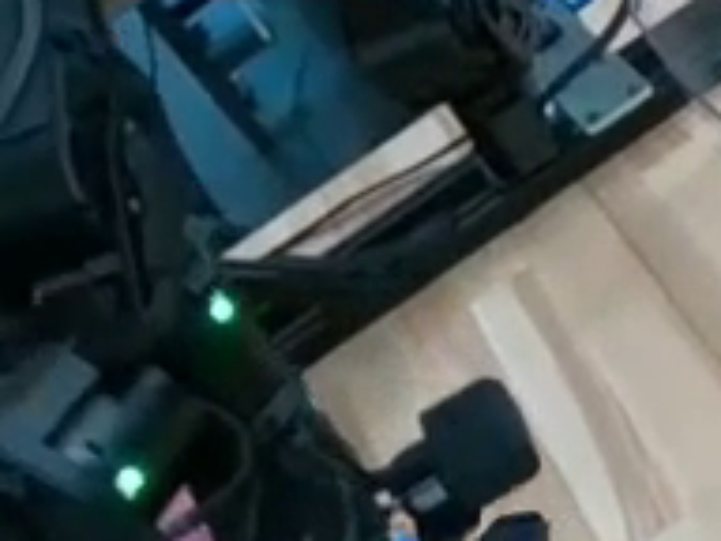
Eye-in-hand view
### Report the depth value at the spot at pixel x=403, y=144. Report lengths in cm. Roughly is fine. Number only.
91

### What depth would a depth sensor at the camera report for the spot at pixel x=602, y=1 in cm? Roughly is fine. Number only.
85

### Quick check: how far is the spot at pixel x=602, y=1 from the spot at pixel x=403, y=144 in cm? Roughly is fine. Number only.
18

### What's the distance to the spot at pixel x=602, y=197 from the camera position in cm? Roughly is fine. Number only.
74

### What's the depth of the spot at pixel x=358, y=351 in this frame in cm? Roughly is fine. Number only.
78

